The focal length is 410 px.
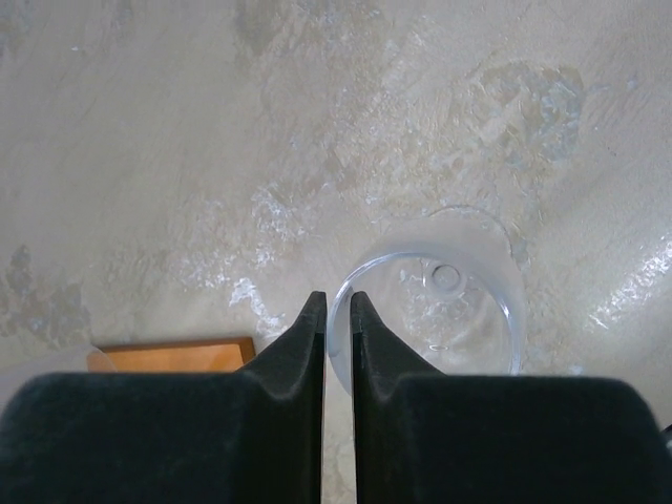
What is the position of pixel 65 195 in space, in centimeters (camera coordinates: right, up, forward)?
(-28.2, 6.3, 41.4)

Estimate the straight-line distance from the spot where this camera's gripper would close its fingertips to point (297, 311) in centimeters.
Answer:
19.7

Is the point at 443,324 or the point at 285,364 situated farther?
the point at 443,324

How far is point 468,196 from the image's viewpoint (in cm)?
28.1

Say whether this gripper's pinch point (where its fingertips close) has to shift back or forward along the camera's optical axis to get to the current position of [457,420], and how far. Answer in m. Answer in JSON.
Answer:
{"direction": "back", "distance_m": 0.117}

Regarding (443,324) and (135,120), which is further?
(135,120)

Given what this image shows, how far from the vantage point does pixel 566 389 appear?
34 millimetres

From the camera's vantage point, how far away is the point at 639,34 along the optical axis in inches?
9.25

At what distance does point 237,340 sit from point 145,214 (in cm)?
14.9

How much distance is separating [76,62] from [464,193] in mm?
377

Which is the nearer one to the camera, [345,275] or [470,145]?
[470,145]

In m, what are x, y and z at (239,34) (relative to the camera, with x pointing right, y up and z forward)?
(-0.081, 0.176, 0.321)

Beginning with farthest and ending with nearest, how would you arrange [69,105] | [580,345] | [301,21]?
[69,105], [301,21], [580,345]

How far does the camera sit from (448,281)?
0.959 ft

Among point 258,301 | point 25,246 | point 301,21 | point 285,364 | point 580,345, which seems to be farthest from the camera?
point 25,246

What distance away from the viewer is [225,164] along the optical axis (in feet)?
1.128

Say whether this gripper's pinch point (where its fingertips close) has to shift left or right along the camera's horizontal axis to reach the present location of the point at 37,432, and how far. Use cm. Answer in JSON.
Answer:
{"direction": "left", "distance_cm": 2.3}

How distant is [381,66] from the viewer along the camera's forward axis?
28.8 centimetres

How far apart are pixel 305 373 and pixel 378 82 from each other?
0.259 meters

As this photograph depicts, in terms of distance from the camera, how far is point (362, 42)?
290 mm

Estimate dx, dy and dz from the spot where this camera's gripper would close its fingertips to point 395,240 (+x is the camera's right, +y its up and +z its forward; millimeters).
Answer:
(39, 28, 154)

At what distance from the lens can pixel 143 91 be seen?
0.362m

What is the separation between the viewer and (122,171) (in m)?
0.384

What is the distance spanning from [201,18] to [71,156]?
194 mm

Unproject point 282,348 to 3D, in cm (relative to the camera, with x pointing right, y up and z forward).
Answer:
(-1.4, -2.1, 9.5)

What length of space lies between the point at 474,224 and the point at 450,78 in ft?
0.324

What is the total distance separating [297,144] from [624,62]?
21.7cm
